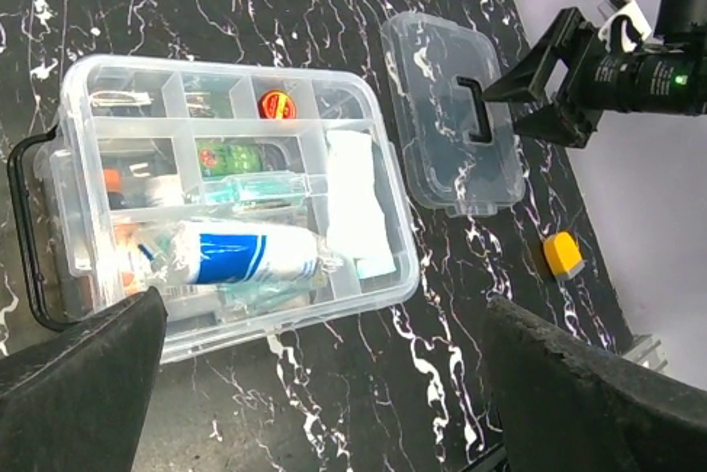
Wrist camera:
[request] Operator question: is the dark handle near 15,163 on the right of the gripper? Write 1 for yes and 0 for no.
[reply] 0
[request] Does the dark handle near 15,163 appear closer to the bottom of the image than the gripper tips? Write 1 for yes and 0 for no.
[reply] 0.
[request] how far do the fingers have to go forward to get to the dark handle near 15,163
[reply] 0.144 m.
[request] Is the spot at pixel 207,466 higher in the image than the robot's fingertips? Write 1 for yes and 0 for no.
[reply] 0.
